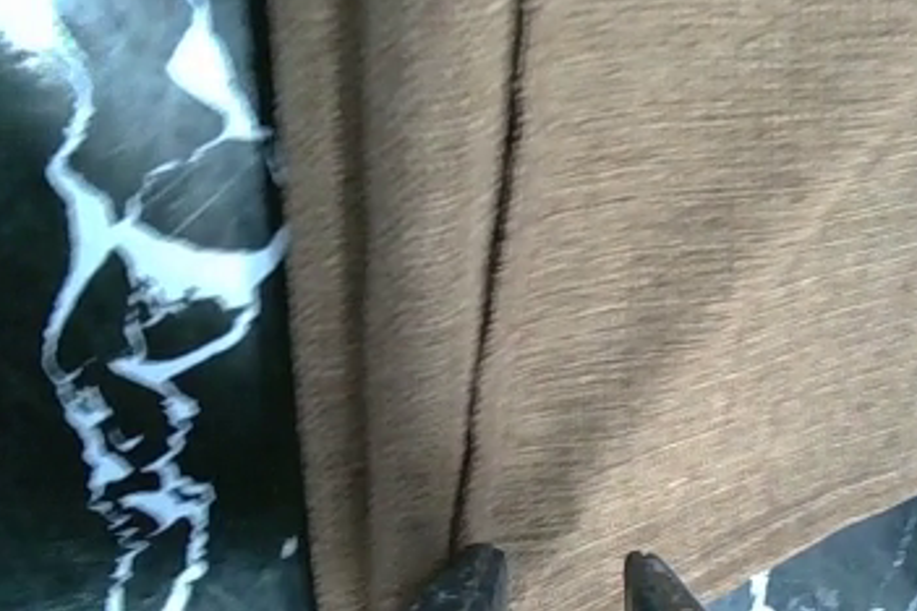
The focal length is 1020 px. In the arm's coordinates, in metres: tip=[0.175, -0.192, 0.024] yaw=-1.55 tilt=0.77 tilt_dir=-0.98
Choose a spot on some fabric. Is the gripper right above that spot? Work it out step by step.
Fabric: pixel (740, 147)
Going straight down, the gripper lands at: (521, 542)
Offset right in the image ≈ 0.038 m
Offset up in the image ≈ 0.056 m
Image right, in the arm's axes = (cos(yaw), sin(yaw)) = (cos(-1.55), sin(-1.55)) = (0.021, -1.000)
Image up, in the arm's axes = (-sin(yaw), cos(yaw)) = (1.000, 0.021)
Move = offset right * image right + offset up * image up = 0.038 * (0.021, -1.000) + 0.056 * (1.000, 0.021) = (0.057, -0.037) m
Goal = tip + move = (0.175, -0.192) + (0.057, -0.037) = (0.232, -0.229) m
Length of the move = sqrt(0.057^2 + (-0.037)^2) = 0.068 m
Lined up (within 0.02 m)? 0.068 >= 0.02, so no
